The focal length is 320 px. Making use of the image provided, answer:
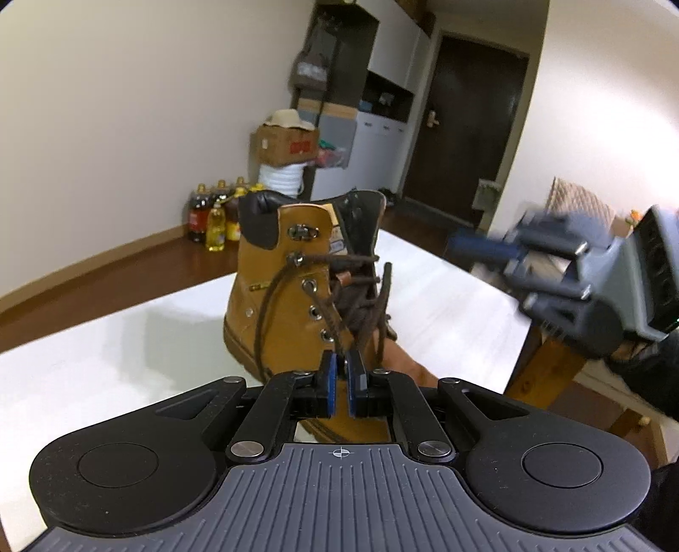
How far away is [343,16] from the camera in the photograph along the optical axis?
1859 millimetres

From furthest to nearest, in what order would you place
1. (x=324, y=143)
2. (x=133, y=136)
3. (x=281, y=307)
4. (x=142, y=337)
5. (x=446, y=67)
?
(x=446, y=67)
(x=324, y=143)
(x=133, y=136)
(x=142, y=337)
(x=281, y=307)

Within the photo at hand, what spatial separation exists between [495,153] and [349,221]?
3454 mm

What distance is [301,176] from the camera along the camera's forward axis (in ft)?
7.130

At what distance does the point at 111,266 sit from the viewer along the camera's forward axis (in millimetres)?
1410

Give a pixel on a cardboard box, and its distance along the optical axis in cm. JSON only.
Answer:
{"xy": [287, 144], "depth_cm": 188.8}

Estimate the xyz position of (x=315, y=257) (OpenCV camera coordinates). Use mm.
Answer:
(-19, -17, 229)

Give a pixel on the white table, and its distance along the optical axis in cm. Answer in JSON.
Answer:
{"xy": [106, 360], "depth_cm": 27.2}

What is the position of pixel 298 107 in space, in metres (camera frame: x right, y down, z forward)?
(-0.330, -1.351, 2.196)

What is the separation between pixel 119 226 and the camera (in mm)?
1425

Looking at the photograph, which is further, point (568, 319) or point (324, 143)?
point (324, 143)

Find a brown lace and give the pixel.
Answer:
(335, 326)

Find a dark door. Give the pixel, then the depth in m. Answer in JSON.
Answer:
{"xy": [467, 140], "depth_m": 3.100}

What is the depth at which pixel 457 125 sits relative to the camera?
309.6 cm

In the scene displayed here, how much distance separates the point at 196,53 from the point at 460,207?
10.100 feet

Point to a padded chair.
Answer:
[581,207]

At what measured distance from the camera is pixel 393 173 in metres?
3.390

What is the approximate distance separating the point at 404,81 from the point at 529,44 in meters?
1.528

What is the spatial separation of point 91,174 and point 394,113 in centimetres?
307.8

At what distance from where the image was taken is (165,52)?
1.119 metres

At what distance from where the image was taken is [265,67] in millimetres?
1724

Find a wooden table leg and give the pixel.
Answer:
(547, 369)
